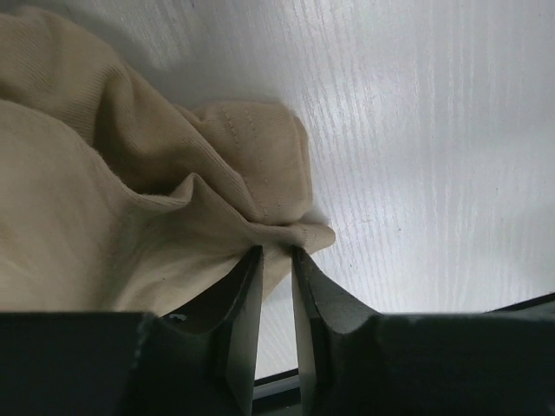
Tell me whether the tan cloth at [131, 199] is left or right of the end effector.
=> left
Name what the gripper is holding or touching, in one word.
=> Cloth
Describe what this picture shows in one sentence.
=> A dark two-fingered gripper is at the edge of a crumpled tan cloth lying on a smooth, whitish surface.
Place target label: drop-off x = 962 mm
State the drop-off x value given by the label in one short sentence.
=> The drop-off x value is 962 mm.
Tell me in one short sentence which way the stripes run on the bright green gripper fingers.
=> The gripper fingers are black or dark gray, not bright green, and no stripes are visible on them.
